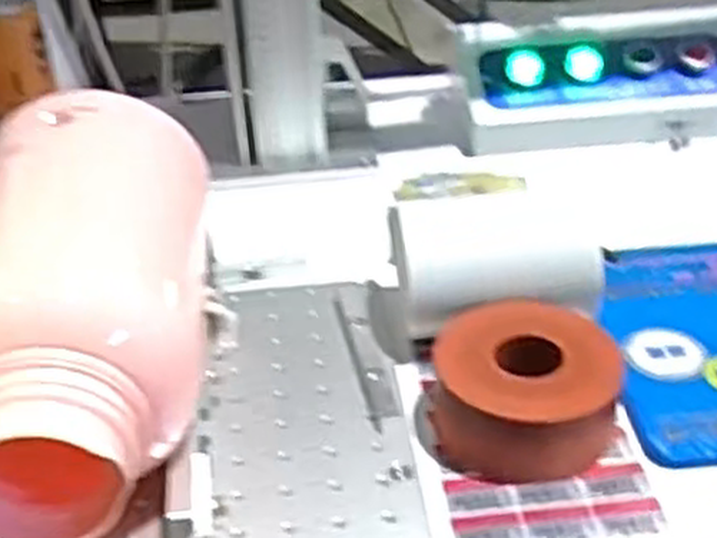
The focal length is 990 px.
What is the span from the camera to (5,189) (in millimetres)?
501

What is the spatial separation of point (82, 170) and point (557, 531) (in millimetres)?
300

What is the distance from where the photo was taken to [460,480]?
0.514 meters

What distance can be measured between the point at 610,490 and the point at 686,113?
0.418 metres

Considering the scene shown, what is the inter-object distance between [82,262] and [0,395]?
0.095 m

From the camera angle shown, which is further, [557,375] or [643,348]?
[643,348]

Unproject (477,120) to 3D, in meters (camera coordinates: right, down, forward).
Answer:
(0.095, -0.119, 0.797)

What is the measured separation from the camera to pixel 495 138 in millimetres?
801

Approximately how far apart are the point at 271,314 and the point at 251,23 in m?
0.237

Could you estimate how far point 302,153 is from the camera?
0.782 metres

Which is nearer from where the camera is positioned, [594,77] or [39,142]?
[39,142]

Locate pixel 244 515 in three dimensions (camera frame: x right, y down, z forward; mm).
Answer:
(-56, 121, 486)

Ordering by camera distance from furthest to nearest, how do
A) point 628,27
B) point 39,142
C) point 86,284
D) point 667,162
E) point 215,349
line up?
point 628,27 → point 667,162 → point 215,349 → point 39,142 → point 86,284

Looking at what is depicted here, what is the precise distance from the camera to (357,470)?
51.0cm

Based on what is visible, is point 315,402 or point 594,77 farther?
point 594,77

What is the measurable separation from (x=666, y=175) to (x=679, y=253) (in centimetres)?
11.9

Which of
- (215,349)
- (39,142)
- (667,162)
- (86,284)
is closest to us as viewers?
(86,284)

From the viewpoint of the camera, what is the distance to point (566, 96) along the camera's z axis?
81.1 centimetres

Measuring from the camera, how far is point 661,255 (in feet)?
2.211

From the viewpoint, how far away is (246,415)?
0.547 m

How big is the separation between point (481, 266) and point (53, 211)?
0.913 feet

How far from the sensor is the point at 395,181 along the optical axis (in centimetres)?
74.8

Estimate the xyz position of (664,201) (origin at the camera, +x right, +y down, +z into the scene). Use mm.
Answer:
(226, -50, 732)
